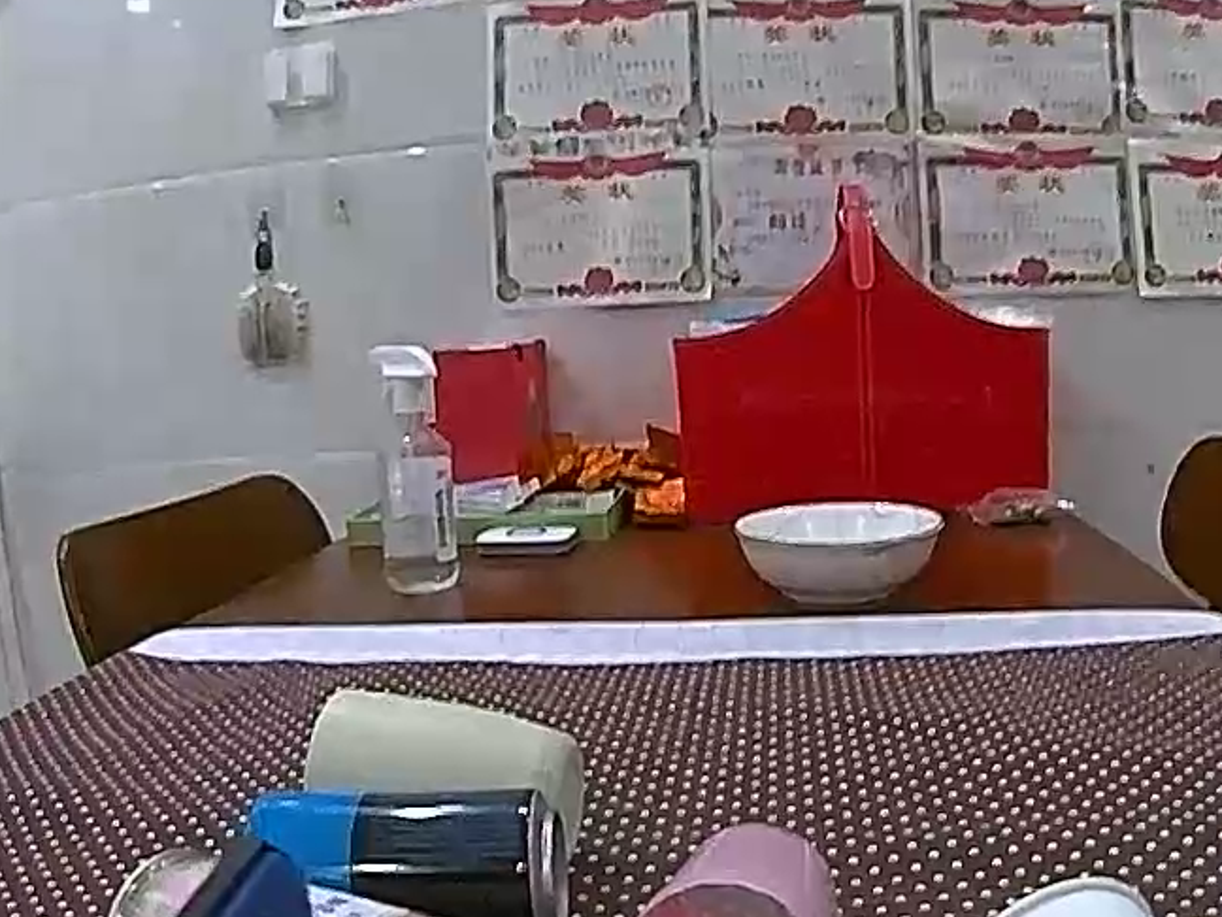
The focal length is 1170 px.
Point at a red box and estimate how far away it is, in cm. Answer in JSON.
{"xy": [864, 431], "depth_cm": 125.9}
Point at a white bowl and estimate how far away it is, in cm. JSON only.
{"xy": [834, 548], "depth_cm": 87.7}
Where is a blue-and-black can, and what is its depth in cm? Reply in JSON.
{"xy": [419, 844], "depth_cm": 37.2}
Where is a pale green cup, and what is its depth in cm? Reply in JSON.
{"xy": [440, 753], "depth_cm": 44.1}
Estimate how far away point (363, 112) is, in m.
1.409
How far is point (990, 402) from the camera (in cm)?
125.4
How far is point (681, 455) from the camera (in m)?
1.303
